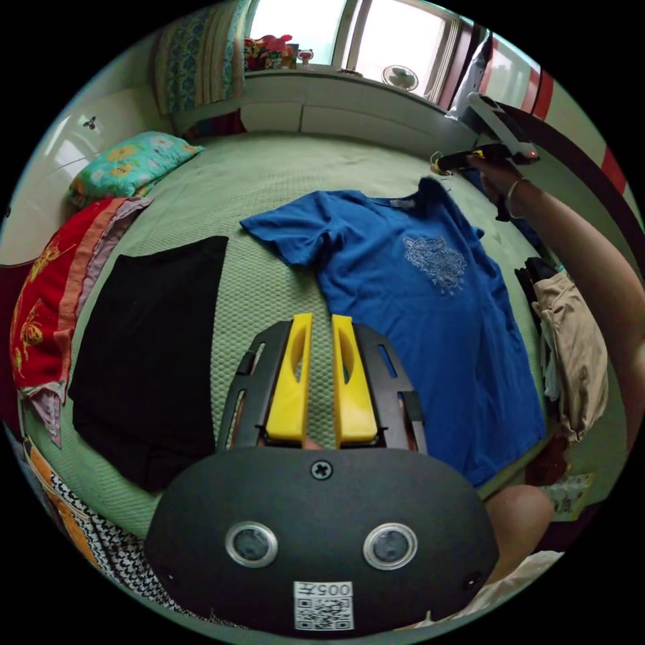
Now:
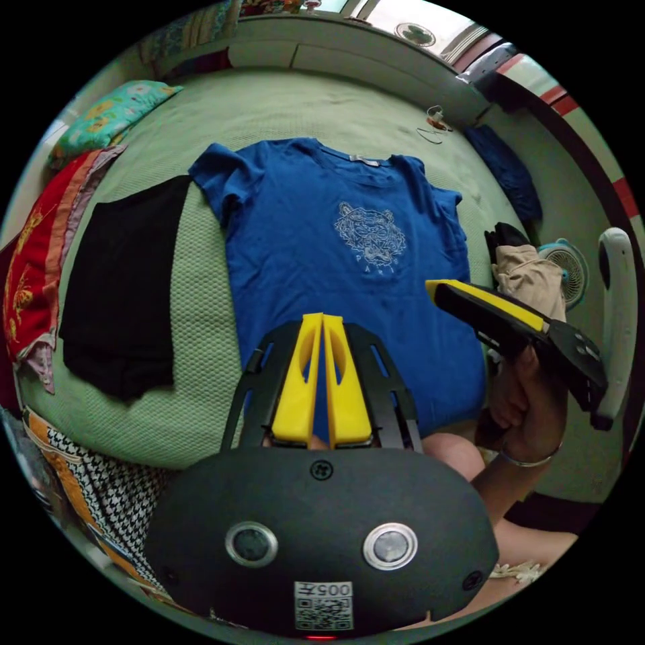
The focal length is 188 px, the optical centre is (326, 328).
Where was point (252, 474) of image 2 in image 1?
on the gripper
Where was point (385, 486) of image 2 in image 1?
on the gripper
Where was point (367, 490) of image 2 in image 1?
on the gripper
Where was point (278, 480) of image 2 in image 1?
on the gripper
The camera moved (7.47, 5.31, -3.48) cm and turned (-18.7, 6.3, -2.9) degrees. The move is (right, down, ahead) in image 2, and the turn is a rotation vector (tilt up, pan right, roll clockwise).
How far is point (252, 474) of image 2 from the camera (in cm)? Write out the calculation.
In image 1: it moves with the camera, so can't triangulate
Depth ≈ 4.4 cm
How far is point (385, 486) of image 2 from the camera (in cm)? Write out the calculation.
In image 1: it moves with the camera, so can't triangulate
Depth ≈ 4.3 cm
